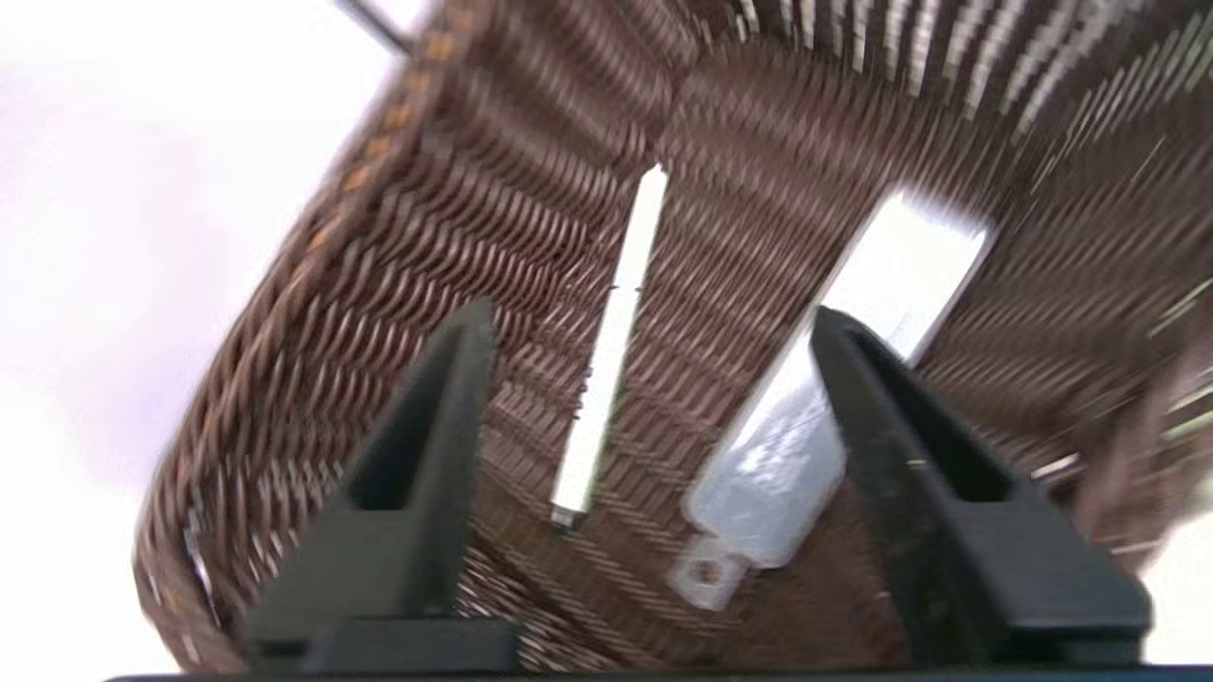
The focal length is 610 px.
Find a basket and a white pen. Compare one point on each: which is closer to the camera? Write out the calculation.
Basket: pixel (1021, 107), depth ≈ 19.5 cm
White pen: pixel (588, 434), depth ≈ 23.9 cm
Depths: 19.5 < 23.9
Closer to the camera: basket
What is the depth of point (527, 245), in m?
0.225
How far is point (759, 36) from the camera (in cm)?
24.0
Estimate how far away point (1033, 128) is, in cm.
19.6
